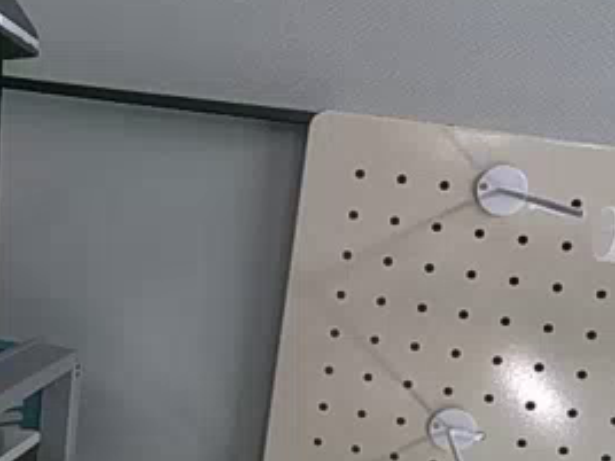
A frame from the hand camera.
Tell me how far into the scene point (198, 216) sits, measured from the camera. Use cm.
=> About 39.1cm
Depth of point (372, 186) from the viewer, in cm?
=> About 34.9cm
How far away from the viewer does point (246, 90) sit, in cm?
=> About 38.0cm
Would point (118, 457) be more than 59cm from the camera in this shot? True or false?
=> False
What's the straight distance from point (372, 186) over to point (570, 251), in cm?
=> About 13.9cm
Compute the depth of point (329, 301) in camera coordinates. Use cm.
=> About 36.0cm
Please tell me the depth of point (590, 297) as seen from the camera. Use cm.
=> About 34.4cm
